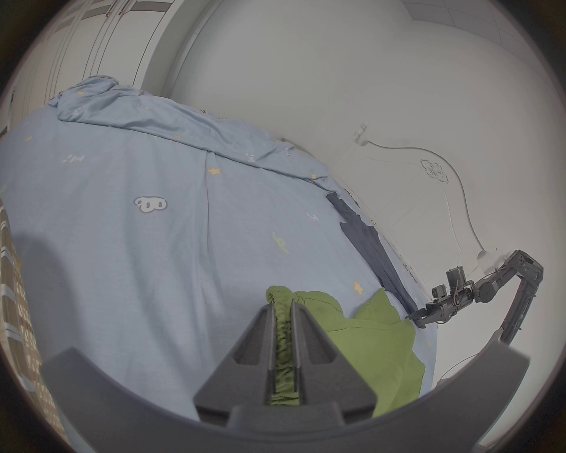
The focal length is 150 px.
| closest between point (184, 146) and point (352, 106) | point (184, 146) |
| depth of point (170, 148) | 12.1 inches |
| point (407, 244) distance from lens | 31.3 inches |
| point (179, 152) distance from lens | 12.5 inches |
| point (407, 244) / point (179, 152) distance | 46.9 inches |
